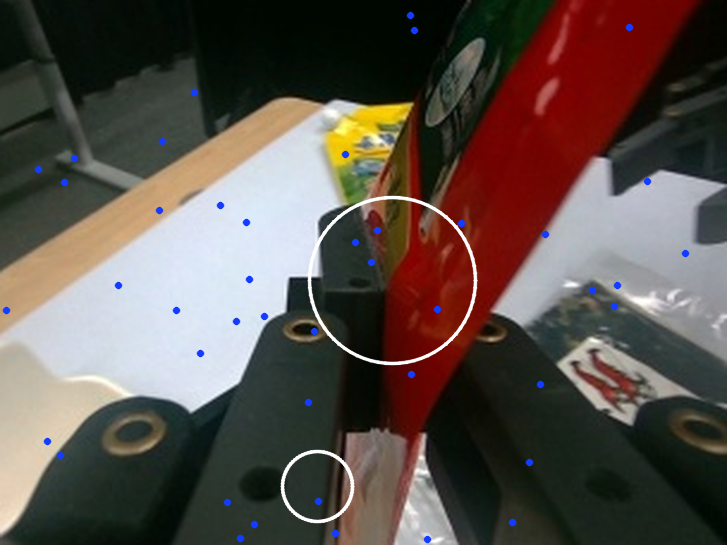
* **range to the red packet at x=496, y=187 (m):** 0.059
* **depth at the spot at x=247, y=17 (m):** 1.370
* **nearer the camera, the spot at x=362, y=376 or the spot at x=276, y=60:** spot at x=362, y=376
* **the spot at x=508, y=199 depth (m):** 0.057
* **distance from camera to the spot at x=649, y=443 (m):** 0.062
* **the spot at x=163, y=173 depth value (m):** 0.554
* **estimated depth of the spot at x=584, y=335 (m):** 0.326
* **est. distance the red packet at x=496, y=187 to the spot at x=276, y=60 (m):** 1.531
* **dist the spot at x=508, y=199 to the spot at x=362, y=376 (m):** 0.043
